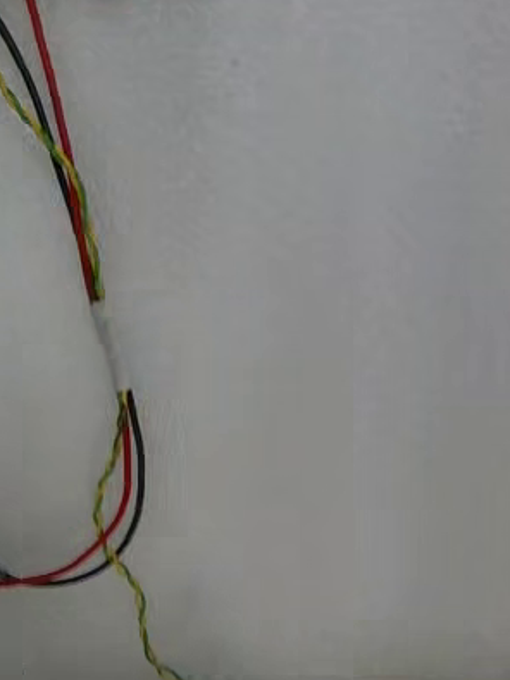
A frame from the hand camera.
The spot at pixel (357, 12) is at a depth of 16.7 centimetres.
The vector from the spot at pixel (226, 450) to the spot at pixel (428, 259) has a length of 7.3 centimetres.
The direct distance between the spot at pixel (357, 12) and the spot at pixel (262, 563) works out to 14.6 centimetres.
